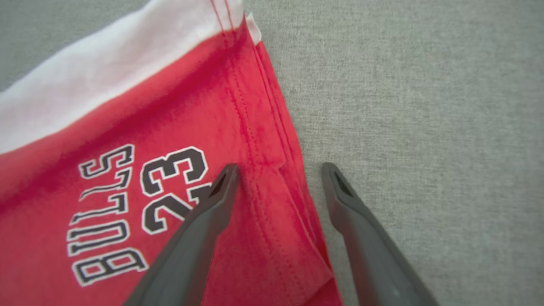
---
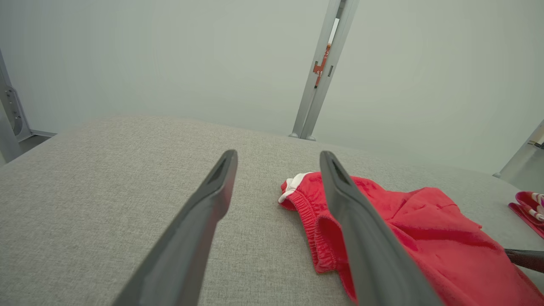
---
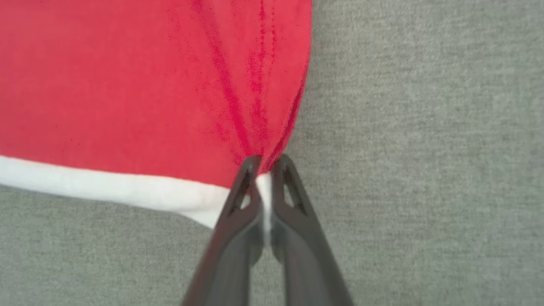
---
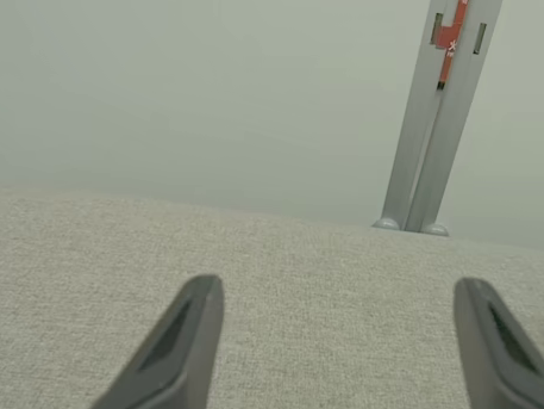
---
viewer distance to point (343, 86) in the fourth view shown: 71 cm.
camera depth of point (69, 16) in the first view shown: 14 cm.
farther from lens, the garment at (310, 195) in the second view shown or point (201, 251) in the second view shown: The garment at (310, 195) in the second view shown.
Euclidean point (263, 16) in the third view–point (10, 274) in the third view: 17 cm.
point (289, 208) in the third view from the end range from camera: 26 cm.
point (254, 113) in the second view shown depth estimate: 74 cm.
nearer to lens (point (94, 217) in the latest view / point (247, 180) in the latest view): Point (94, 217) in the latest view.
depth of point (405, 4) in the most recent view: 67 cm.
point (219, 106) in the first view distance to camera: 10 cm.
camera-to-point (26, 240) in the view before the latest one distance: 15 cm.
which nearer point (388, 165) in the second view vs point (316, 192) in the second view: Point (316, 192) in the second view.
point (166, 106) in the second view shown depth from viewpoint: 71 cm.
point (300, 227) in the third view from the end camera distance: 24 cm.
